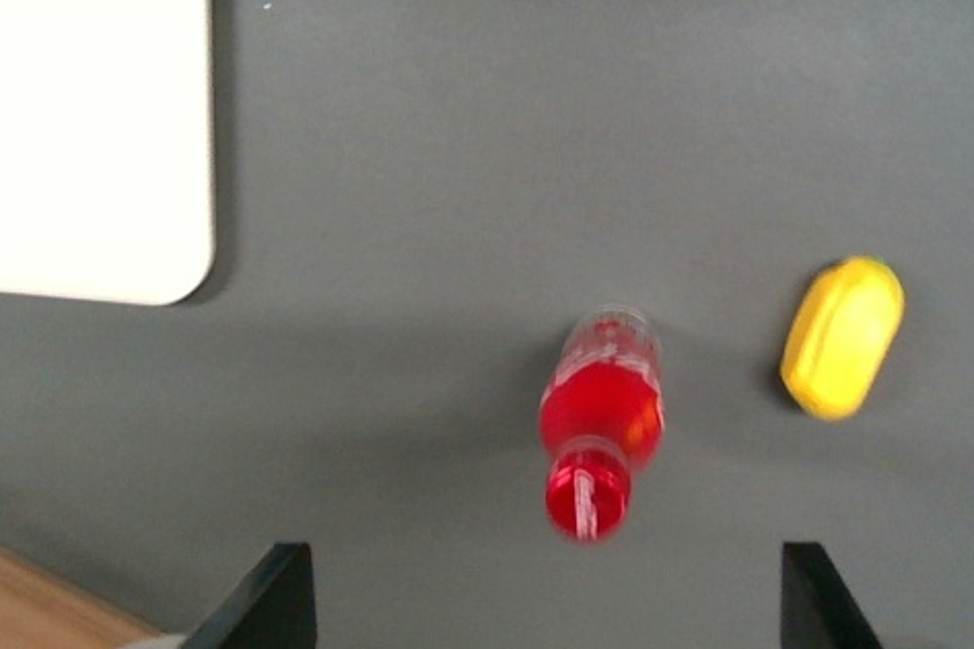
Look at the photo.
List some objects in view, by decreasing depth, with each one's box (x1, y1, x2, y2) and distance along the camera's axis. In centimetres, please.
yellow plastic capsule: [780, 255, 904, 420], 37.6 cm
red bottle: [540, 307, 663, 542], 29.1 cm

